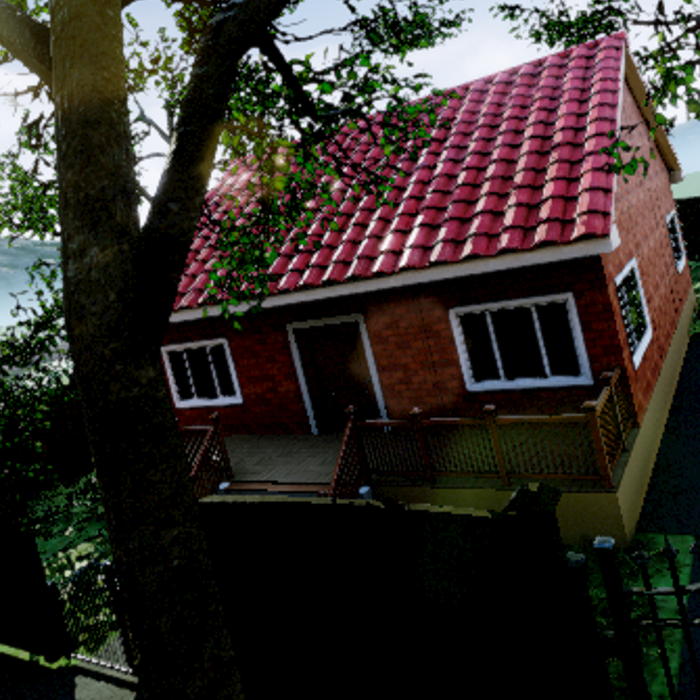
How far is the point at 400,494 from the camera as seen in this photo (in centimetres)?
1030

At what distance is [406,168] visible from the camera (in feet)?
42.3

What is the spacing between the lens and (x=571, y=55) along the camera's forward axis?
42.8 ft

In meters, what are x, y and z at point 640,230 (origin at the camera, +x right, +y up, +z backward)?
(5.51, 2.37, -12.83)

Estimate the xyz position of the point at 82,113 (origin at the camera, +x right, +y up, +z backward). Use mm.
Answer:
(-1365, 1209, -3189)

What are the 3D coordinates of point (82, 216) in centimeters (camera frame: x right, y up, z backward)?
(-135, 69, -323)

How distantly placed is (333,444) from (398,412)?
135 centimetres

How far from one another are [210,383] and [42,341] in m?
7.84

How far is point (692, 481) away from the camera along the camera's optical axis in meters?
10.0

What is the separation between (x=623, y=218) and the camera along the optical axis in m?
11.6

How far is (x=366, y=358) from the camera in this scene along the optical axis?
12.3 meters

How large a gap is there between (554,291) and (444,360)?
2247 millimetres

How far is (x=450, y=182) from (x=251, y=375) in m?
5.55

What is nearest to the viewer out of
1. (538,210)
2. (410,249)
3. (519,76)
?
(538,210)

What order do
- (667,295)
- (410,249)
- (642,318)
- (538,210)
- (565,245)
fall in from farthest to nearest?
(667,295) > (642,318) > (410,249) > (538,210) > (565,245)

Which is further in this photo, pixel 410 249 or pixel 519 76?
pixel 519 76

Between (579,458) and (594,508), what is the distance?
102 cm

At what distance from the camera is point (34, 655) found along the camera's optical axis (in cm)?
990

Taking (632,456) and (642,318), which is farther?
(642,318)

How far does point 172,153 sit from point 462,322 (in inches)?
319

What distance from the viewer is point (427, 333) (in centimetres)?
1152

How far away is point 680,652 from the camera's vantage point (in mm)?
7126
